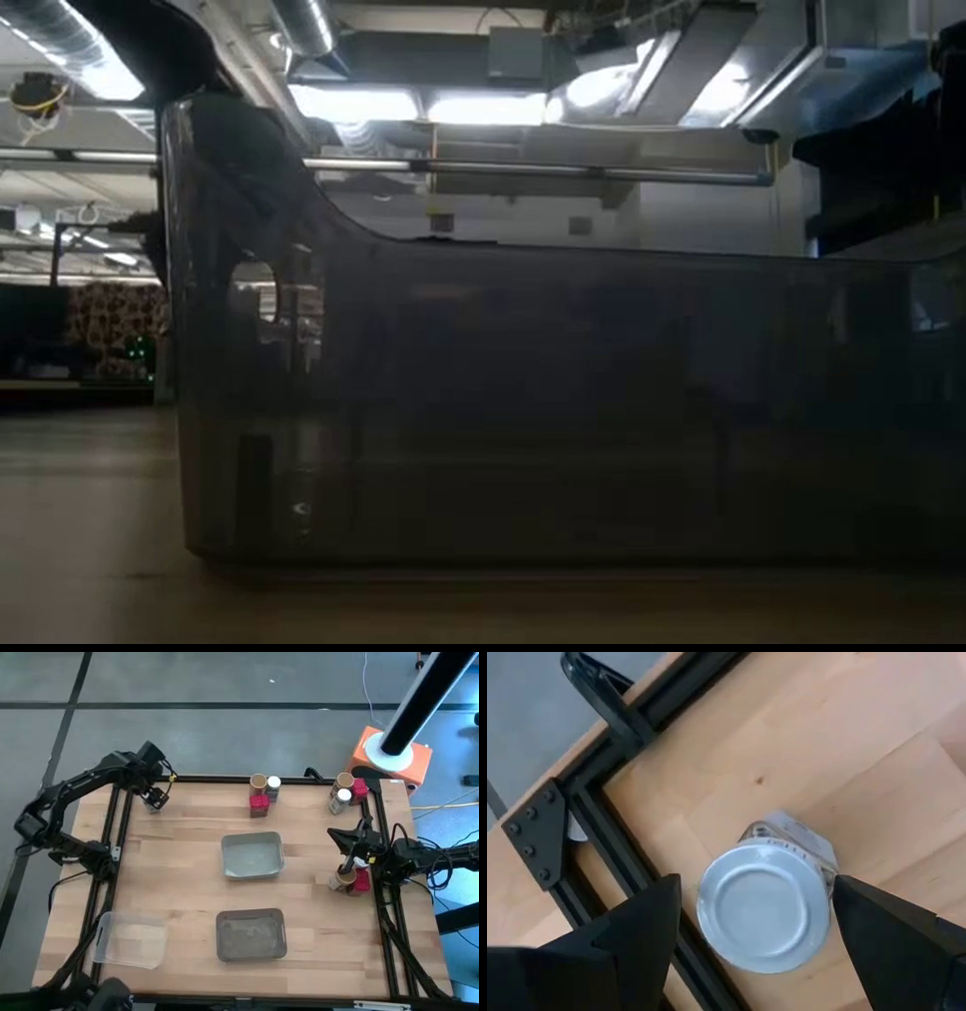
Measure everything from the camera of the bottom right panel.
From the look of it, the spot at pixel (739, 744) is 0.212 m from the camera.
Of the spot at pixel (814, 755) and the white-lidded jar @ (766, 907), the one farther from the camera is the spot at pixel (814, 755).
Checking the spot at pixel (642, 877) against the spot at pixel (913, 681), the farther from the camera turns out to be the spot at pixel (642, 877).
Of the spot at pixel (715, 990) and the spot at pixel (779, 930), the one nearer the lens is the spot at pixel (779, 930).
Between the spot at pixel (814, 755) and the spot at pixel (779, 930), the distance is 0.127 m.
The distance from the camera to the spot at pixel (541, 824) is 0.238 m.
The estimated distance from the spot at pixel (541, 824) to the white-lidded jar @ (766, 907) is 0.201 m.
